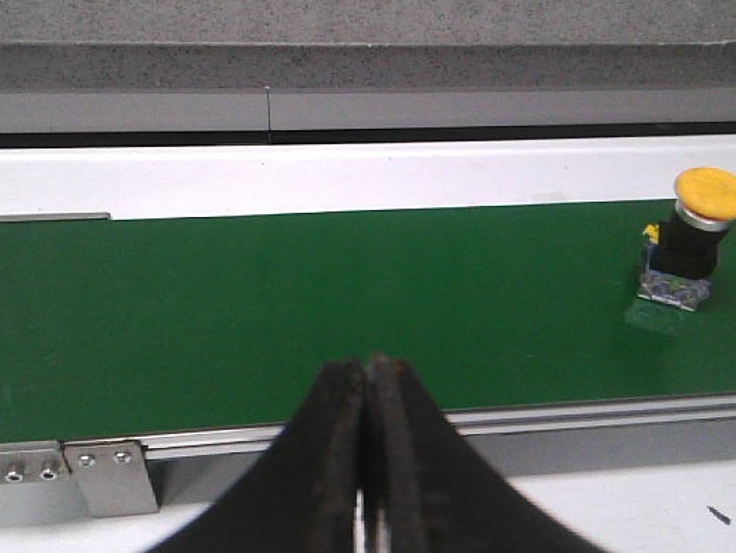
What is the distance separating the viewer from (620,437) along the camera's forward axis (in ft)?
1.36

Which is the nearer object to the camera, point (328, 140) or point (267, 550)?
point (267, 550)

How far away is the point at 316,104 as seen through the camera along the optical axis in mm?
571

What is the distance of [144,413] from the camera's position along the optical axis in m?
0.32

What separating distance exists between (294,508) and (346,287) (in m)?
0.32

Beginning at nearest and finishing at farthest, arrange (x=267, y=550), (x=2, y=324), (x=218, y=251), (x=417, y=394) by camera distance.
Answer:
(x=267, y=550)
(x=417, y=394)
(x=2, y=324)
(x=218, y=251)

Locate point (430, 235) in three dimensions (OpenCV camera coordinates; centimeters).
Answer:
(3.8, -2.5, 42.2)

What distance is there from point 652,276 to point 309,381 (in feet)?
0.65

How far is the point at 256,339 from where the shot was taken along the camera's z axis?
35.8cm

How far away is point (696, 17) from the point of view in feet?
1.95

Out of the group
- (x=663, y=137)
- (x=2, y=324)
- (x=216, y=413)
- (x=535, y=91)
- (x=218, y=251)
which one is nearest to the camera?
(x=216, y=413)

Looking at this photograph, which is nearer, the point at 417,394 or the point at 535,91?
the point at 417,394

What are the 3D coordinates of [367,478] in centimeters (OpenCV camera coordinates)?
(0.0, 3.0, 10.5)

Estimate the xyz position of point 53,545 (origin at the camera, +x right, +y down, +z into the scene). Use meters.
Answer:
(-0.156, 0.133, 0.348)

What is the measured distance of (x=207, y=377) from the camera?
1.118 ft

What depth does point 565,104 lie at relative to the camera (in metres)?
0.60

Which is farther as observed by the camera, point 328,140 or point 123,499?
point 328,140

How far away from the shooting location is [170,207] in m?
0.52

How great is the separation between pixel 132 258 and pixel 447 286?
0.18 metres

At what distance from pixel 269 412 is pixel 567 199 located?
33.7cm

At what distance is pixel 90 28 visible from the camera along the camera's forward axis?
51.5 cm

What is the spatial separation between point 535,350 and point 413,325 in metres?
0.07

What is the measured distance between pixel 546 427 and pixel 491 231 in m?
0.13
